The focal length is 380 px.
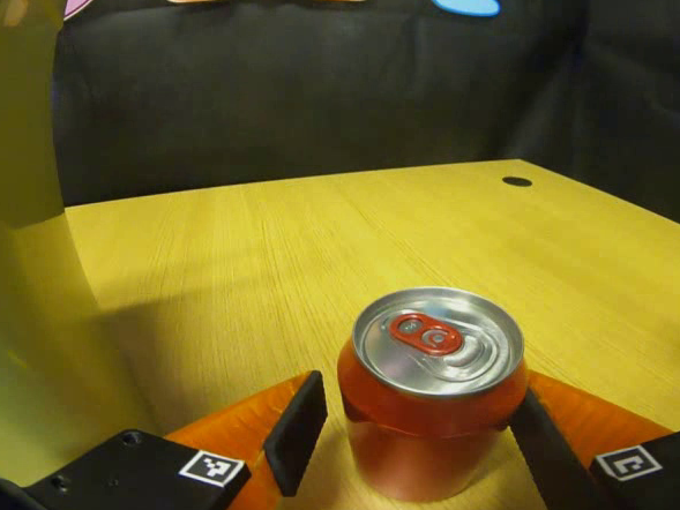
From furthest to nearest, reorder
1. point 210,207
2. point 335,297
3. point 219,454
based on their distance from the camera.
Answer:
point 210,207, point 335,297, point 219,454

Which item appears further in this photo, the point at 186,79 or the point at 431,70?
the point at 431,70

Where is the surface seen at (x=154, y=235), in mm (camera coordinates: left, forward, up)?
(227, 410, 20)

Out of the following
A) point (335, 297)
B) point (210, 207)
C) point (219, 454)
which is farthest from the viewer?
point (210, 207)

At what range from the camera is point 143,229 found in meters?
0.427

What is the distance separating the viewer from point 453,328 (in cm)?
10.2

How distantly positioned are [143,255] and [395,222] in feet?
0.975

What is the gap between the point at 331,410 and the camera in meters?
0.192

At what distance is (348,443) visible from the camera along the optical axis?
6.70 inches

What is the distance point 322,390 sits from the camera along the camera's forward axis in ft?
0.484

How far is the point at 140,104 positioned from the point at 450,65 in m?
0.535

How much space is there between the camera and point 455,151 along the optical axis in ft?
2.234

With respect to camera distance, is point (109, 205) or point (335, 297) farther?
point (109, 205)

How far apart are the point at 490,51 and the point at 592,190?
370mm

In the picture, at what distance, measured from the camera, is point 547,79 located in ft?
2.105

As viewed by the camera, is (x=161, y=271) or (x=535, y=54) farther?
(x=535, y=54)

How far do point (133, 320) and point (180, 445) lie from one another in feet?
0.735

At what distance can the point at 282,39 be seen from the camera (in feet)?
1.520

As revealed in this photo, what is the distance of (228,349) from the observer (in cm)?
24.3

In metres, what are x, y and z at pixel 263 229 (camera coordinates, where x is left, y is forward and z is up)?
(0.091, 0.429, 0.033)

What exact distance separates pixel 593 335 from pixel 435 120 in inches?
21.24

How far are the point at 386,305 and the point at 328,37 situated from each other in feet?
1.784

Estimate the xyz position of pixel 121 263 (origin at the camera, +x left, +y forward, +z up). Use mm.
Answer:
(235, 346, -16)
